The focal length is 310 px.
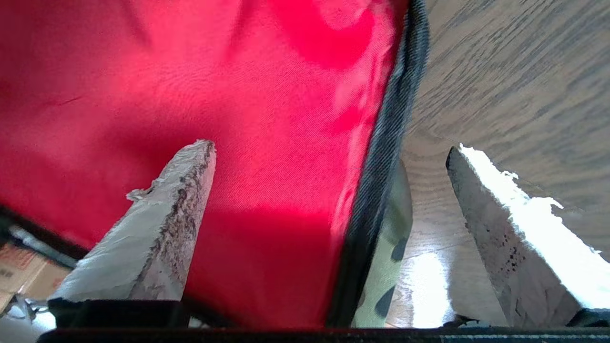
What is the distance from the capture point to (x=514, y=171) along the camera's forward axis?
0.646 ft

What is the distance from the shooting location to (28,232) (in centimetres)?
22.6
